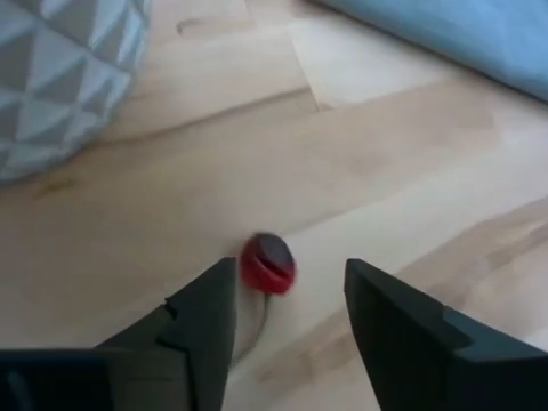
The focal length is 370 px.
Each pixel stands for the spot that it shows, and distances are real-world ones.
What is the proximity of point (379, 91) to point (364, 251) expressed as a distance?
0.248 feet

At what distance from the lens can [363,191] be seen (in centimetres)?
16.3

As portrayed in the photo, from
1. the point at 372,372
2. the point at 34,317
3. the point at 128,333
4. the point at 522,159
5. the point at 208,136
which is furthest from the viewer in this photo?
the point at 522,159

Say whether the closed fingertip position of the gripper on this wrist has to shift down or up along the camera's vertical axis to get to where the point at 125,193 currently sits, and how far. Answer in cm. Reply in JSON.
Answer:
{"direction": "up", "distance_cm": 2.4}

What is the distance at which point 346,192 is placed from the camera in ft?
0.525

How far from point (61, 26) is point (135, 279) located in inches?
3.27

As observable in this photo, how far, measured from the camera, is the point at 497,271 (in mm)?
181

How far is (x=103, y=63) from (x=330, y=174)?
0.321 feet

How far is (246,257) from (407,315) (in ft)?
0.242

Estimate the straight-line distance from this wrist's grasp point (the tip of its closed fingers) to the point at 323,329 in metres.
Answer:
0.048

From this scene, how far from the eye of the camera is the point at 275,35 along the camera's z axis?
0.529ft

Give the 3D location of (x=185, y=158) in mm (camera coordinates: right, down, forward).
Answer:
(-34, -18, 139)

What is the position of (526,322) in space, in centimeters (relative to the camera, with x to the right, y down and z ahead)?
(12.2, 5.7, 18.2)

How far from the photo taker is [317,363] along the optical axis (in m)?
0.143

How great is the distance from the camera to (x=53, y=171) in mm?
122

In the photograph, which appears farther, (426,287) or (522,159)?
(522,159)

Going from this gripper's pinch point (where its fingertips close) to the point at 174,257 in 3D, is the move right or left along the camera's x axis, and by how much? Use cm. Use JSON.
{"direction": "left", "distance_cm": 4.2}

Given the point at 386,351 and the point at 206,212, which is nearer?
the point at 386,351

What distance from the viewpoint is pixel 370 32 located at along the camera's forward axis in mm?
179

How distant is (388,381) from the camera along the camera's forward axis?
0.079 metres

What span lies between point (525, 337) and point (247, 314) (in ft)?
0.458

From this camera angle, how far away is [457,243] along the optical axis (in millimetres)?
176

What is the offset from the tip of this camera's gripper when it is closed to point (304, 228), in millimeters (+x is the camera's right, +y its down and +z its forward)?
(7, -11, 41)

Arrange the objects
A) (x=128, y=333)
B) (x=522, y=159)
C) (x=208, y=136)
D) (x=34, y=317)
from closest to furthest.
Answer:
(x=128, y=333), (x=34, y=317), (x=208, y=136), (x=522, y=159)

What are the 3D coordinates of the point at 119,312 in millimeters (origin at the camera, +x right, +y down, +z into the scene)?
(-52, 36, 122)

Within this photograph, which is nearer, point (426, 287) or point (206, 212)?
point (206, 212)

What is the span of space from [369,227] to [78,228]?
0.114 metres
